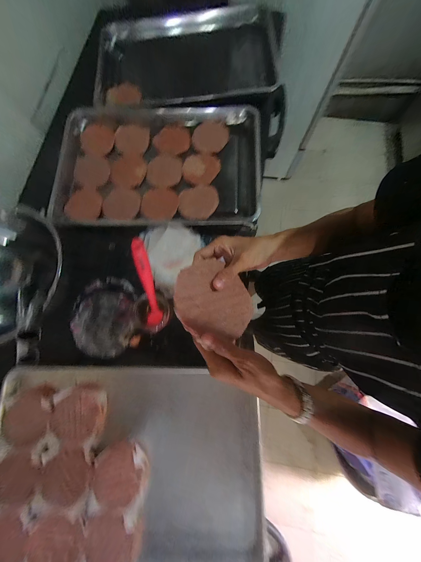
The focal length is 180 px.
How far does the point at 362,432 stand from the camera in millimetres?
246

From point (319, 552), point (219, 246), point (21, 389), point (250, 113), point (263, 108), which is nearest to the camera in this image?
point (219, 246)

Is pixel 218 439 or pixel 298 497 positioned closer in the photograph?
pixel 218 439

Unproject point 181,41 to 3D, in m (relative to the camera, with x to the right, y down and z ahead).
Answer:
(-0.113, -0.931, 0.689)

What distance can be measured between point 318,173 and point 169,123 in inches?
60.75

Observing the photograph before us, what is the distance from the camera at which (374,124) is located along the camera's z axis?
1472 millimetres

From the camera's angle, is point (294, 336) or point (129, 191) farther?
point (129, 191)

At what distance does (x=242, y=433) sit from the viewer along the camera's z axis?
42.9 centimetres

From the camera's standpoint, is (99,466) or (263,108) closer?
(99,466)

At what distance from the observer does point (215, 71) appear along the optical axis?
0.77m

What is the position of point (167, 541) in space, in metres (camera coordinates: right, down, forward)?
(-0.091, 0.554, 0.376)

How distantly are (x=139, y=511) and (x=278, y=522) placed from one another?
1286mm

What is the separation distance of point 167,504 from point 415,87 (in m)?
2.64

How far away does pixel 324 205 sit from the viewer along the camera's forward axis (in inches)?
68.72

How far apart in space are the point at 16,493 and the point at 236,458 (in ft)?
1.57

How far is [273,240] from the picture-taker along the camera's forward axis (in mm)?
261

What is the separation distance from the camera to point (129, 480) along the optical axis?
38.2 cm

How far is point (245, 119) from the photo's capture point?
0.54 m

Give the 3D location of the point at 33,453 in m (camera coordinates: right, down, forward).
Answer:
(-0.385, 0.375, 0.385)

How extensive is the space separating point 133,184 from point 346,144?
6.070 feet

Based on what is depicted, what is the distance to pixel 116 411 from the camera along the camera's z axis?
0.41 m

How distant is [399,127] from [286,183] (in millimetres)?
928

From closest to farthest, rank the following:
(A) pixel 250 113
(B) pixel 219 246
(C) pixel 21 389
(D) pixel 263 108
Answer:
1. (B) pixel 219 246
2. (C) pixel 21 389
3. (A) pixel 250 113
4. (D) pixel 263 108
